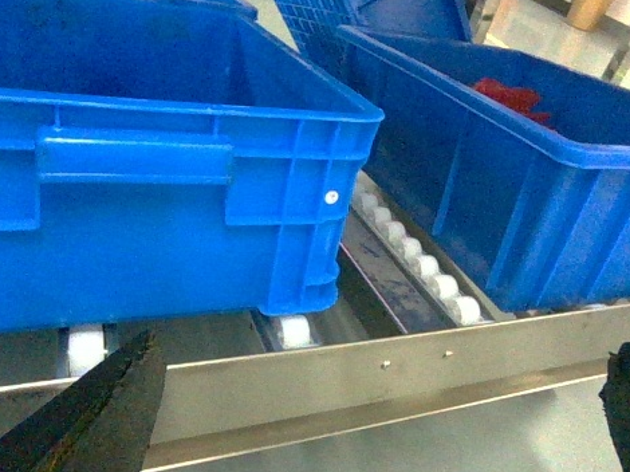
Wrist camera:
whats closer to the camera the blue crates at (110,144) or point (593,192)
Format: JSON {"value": "blue crates at (110,144)"}
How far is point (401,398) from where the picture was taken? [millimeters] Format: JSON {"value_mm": 461}
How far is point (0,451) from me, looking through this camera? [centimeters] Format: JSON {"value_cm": 6.9}
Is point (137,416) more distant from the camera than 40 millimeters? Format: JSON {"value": true}
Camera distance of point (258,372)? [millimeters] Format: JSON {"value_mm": 364}
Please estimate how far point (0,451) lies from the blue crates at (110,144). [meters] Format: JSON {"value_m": 0.245}
